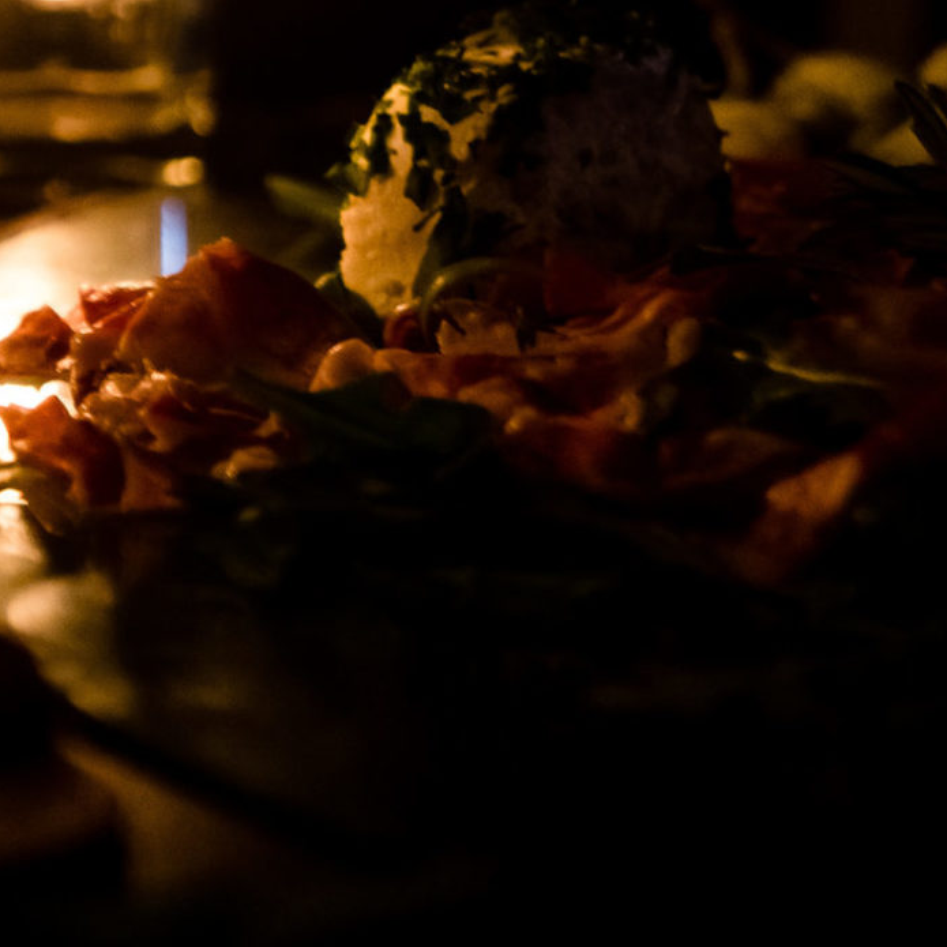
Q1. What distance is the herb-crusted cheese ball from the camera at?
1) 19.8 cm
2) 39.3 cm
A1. 2

